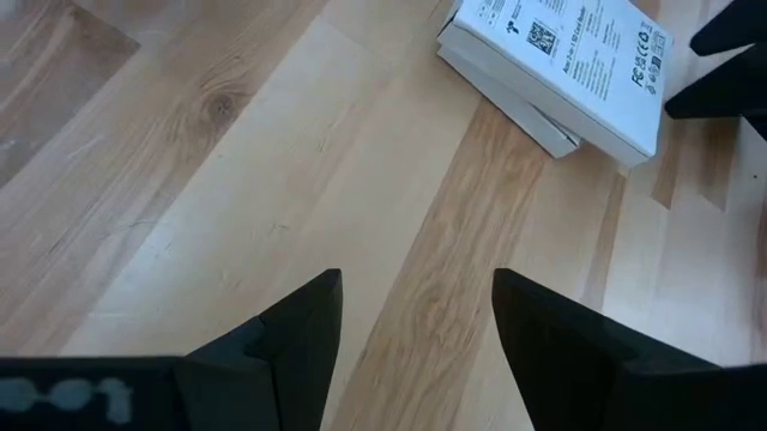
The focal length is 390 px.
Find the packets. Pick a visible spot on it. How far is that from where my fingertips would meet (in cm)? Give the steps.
Where the fingertips would meet: at (422, 287), depth ~ 11.0 cm
Packets: at (557, 54), depth ~ 17.5 cm
Forward = object depth - fingertip depth = 17.5 - 11.0 = 6.5 cm
Right of the fingertips ~ 6.8 cm
Down from the fingertips ~ -9.4 cm
Distance = sqrt(forward**2 + right**2 + down**2) = sqrt(6.5**2 + 6.8**2 + (-9.4)**2) = 13.3 cm
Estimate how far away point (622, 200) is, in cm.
21.4
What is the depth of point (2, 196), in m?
0.12
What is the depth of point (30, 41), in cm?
13.4
